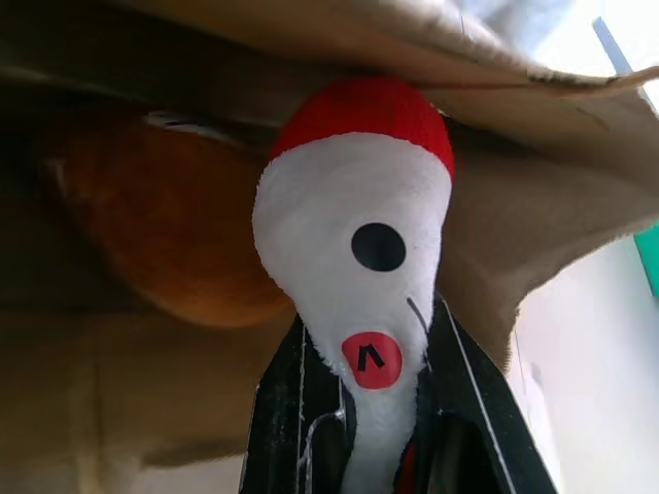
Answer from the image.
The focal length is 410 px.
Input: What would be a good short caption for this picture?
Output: Gripper holding a red and white plush over a cardboard box
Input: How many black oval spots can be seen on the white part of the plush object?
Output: One
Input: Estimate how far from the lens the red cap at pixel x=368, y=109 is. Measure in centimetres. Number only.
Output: 7.5
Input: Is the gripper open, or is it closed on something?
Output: Closed on a soft plush object
